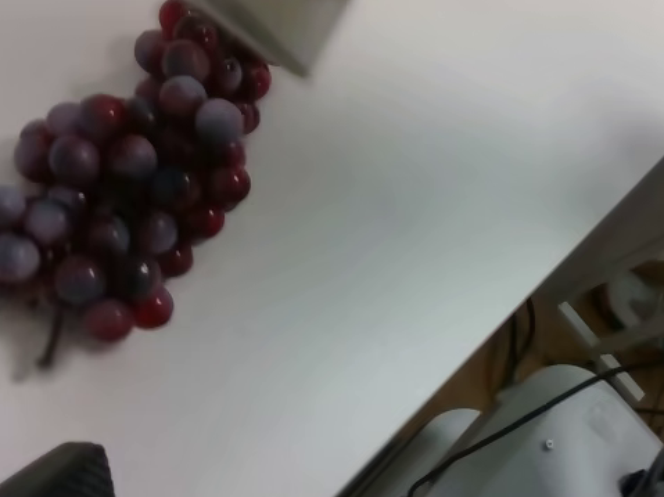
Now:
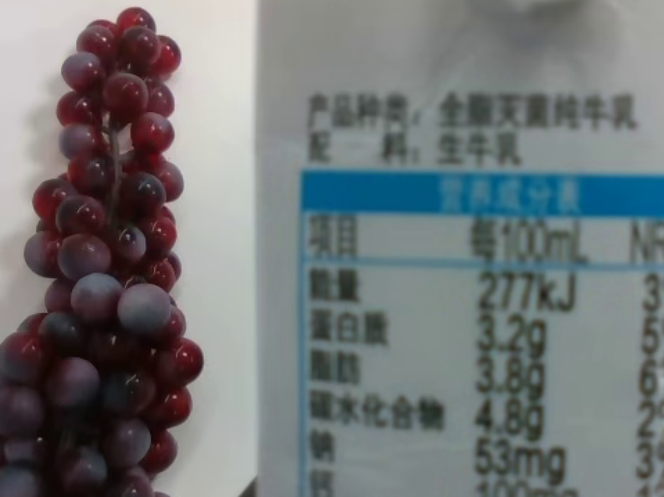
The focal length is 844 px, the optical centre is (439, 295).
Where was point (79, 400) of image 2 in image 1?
[133, 173]
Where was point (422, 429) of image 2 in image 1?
out of view
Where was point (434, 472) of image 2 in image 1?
out of view
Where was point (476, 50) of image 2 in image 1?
out of view
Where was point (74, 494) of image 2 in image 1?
[92, 250]
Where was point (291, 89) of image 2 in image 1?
out of view
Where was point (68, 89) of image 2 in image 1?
out of view
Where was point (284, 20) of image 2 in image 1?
out of view
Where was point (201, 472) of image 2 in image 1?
[203, 299]
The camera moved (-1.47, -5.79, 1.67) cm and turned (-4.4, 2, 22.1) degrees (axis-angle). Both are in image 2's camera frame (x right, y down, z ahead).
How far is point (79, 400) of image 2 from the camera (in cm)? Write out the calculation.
Same point in image 1: (133, 173)
Lens distortion: small
With the camera's turn undone = (133, 173) rotated by (4.4, -2, -22.1) degrees = (60, 239)
Disparity in y = 239 - 400 = -161 px
Pixels from centre = 239 - 295 = -56 px
Depth = (focal length · move down - pixels from centre · move ahead) / disparity = (844 · (-5.79) - (-56) · 1.67) / (-161) = (-4886.76 - (-93.52)) / (-161) = -4793.24 / (-161) = 29.8 cm
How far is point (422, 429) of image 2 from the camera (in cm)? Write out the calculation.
Same point in image 1: out of view, so can't triangulate
Depth ≈ 6.9 cm
